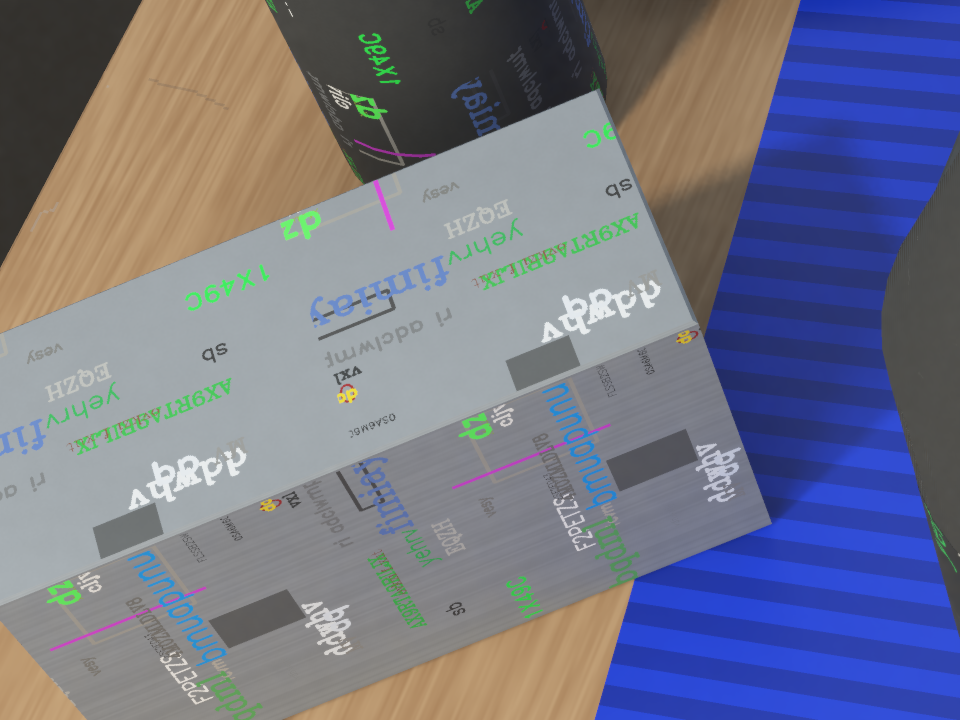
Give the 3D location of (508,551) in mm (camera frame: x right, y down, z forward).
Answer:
(6, 42, 666)

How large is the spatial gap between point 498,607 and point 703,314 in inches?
3.63

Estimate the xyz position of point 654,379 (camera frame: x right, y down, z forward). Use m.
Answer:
(0.036, 0.004, 0.629)

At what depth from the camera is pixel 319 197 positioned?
2.532 ft

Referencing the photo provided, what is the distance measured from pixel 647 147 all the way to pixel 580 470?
132 millimetres

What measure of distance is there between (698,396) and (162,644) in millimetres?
128

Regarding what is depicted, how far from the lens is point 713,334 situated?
0.721m

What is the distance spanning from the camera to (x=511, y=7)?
697 millimetres

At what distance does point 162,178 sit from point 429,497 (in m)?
0.181

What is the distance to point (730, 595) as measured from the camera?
685 millimetres

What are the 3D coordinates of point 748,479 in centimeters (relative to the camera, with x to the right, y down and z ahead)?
(5.9, 2.6, 67.2)

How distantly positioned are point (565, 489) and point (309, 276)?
72mm

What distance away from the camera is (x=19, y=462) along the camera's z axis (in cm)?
64.1

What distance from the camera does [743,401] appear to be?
27.94 inches

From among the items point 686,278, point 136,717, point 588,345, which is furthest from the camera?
point 686,278

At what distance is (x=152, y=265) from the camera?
0.774 metres

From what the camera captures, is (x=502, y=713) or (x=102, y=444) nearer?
(x=102, y=444)

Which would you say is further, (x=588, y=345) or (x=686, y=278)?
(x=686, y=278)

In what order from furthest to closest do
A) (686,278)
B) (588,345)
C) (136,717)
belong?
(686,278), (136,717), (588,345)

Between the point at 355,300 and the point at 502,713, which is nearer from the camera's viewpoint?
the point at 355,300

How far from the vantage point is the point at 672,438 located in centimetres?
64.9

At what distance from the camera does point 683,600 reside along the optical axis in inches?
27.05
